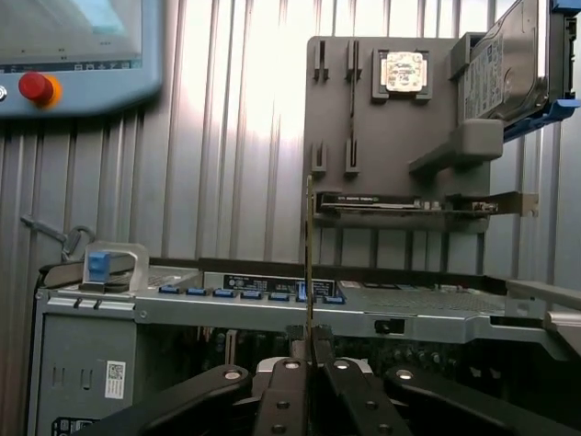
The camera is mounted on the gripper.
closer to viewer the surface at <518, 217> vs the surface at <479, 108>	the surface at <479, 108>
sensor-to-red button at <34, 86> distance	367 mm
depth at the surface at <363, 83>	404 mm
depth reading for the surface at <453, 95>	402 mm
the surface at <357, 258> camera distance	406 mm
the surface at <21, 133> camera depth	419 mm
